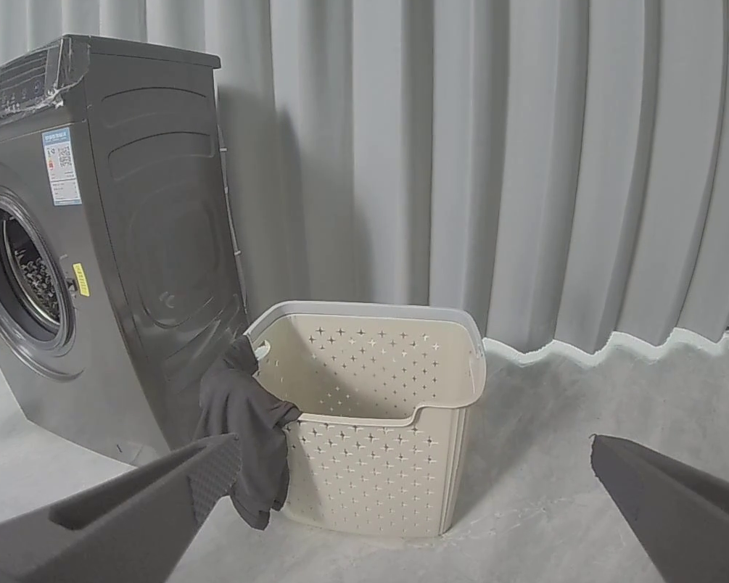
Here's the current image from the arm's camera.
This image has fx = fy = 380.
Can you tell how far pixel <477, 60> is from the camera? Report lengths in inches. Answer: 29.0in
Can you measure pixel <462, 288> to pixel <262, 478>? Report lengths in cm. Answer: 69.5cm
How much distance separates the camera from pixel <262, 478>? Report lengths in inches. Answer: 20.2in
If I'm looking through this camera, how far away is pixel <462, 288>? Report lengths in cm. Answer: 100.0cm
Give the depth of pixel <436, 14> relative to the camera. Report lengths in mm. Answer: 747mm
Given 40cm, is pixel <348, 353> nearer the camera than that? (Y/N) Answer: N
